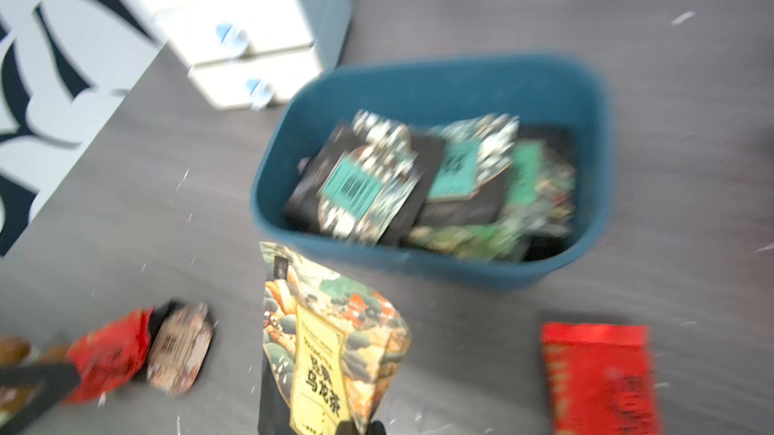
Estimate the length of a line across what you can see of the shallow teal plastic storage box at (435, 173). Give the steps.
Physical size: about 24.3 cm
Opposite edges: (254, 180), (612, 168)
Size in the image = sqrt((612 - 254)^2 + (180 - 168)^2) = 358 px
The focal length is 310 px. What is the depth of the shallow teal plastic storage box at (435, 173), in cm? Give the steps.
Distance from the camera = focal length * physical size / size in the image = 310 * 24.3 / 358 = 21.0 cm
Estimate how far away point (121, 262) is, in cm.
36.4
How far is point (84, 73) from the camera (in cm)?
50.9
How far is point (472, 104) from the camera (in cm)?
26.5
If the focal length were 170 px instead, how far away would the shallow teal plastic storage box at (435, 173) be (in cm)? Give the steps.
Distance from the camera = focal length * physical size / size in the image = 170 * 24.3 / 358 = 11.5 cm
